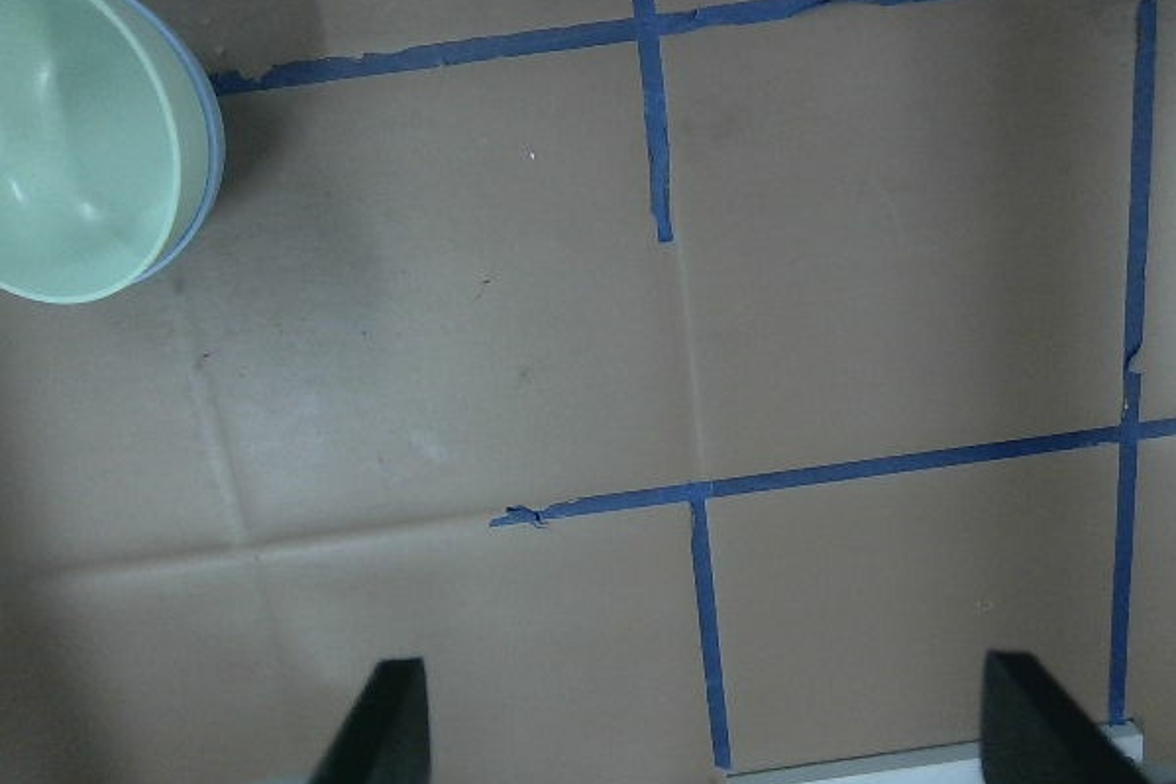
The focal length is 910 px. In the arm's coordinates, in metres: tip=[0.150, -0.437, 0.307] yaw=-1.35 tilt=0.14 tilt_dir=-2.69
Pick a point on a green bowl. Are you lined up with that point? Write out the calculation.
Green bowl: at (110, 122)
Spot straight below the gripper: (637, 321)
Gap right in the picture: about -0.239 m
Gap up in the picture: about 0.102 m
Picture right, in the arm's axes = (cos(yaw), sin(yaw)) = (cos(-1.35), sin(-1.35)) = (0.219, -0.976)
Picture up, in the arm's axes = (-sin(yaw), cos(yaw)) = (0.976, 0.219)
Move = gap right * picture right + gap up * picture up = -0.239 * (0.219, -0.976) + 0.102 * (0.976, 0.219) = (0.047, 0.256) m
New position = tip + move = (0.150, -0.437) + (0.047, 0.256) = (0.197, -0.181) m
Distance to move = sqrt(0.047^2 + 0.256^2) = 0.260 m
Lined up (within 0.02 m)? 0.260 >= 0.02, so no
